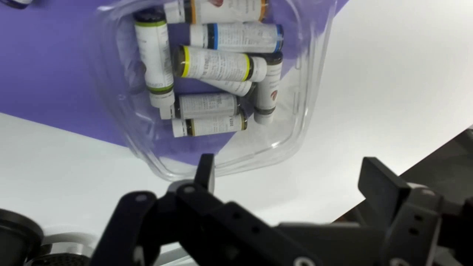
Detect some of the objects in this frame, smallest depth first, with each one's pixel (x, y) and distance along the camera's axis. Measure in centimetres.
1. small white labeled bottle: [150, 27]; 19.8 cm
2. small white labeled bottle: [188, 62]; 19.9 cm
3. small white labeled bottle: [251, 37]; 21.5 cm
4. purple sheet: [46, 78]; 23.6 cm
5. clear plastic container: [117, 70]; 24.3 cm
6. small white labeled bottle: [245, 89]; 24.9 cm
7. small white labeled bottle: [266, 93]; 25.7 cm
8. small white labeled bottle: [207, 105]; 25.8 cm
9. small white labeled bottle: [218, 125]; 27.8 cm
10. black cylindrical object: [20, 236]; 35.4 cm

